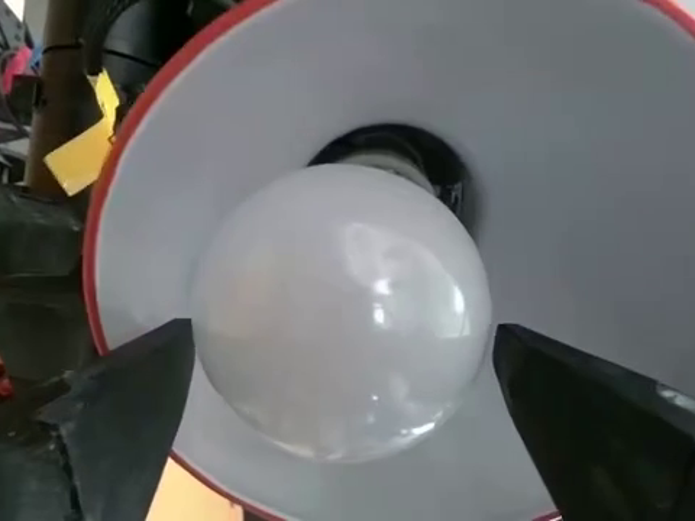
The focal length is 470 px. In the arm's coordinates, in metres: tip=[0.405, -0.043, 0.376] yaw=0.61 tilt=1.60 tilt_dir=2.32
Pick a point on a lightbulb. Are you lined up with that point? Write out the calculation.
Lightbulb: pixel (342, 303)
Where the gripper would land if lowered vertically: (345, 342)
Error right in the picture ≈ -0.014 m
Error up in the picture ≈ -0.015 m, after correcting for the viewing angle (in raw pixels, the point is above the landing spot)
Picture right, in the arm's axes = (cos(yaw), sin(yaw)) = (cos(0.61), sin(0.61)) = (0.820, 0.573)
Picture up, in the arm's axes = (-sin(yaw), cos(yaw)) = (-0.573, 0.820)
Move = error right × picture right + error up × picture up = -0.014 × (0.820, 0.573) + (-0.015) × (-0.573, 0.820) = (-0.003, -0.020) m
Target = tip + move = (0.405, -0.043) + (-0.003, -0.020) = (0.402, -0.063) m
Length of the move = √((-0.003)² + (-0.020)²) = 0.02022 m
Lined up (within 0.02 m)? 0.02022 ≥ 0.02, so no
